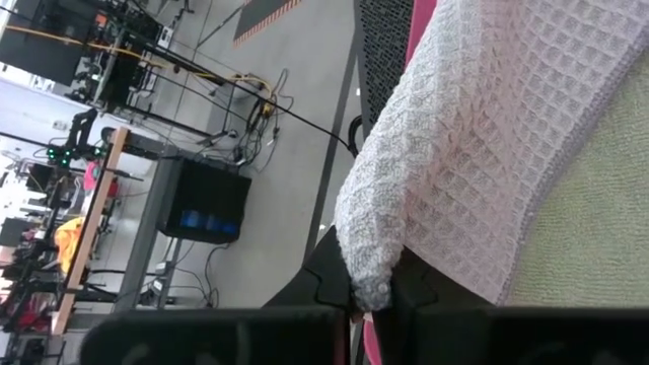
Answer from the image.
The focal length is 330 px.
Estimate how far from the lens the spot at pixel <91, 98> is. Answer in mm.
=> 2205
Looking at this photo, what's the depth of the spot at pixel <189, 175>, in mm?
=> 2055
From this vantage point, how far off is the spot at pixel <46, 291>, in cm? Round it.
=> 204
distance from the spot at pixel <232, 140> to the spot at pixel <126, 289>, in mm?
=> 1285
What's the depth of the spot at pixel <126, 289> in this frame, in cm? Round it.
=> 206
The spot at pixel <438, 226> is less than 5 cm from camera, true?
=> no
